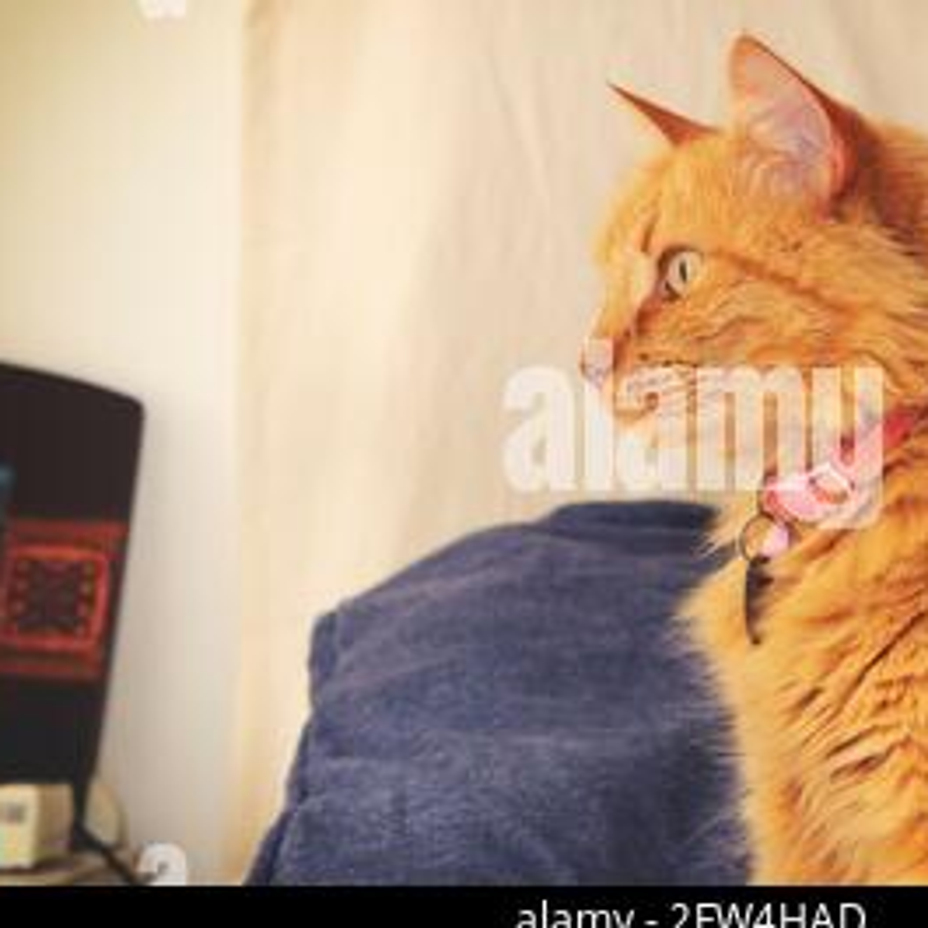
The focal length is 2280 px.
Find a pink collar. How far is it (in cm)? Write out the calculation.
Pixel: (824, 488)
Edge pixels: (740, 551), (919, 414)
Size in pixels = sqrt((919 - 740)**2 + (551 - 414)**2) = 225 px
Real size ~ 7.0 cm
Distance from the camera = focal length * real size / size in pixels = 2280 * 7.0 / 225 = 70.9 cm
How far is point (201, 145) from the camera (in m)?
0.76
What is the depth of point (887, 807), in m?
0.68
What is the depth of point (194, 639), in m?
0.75
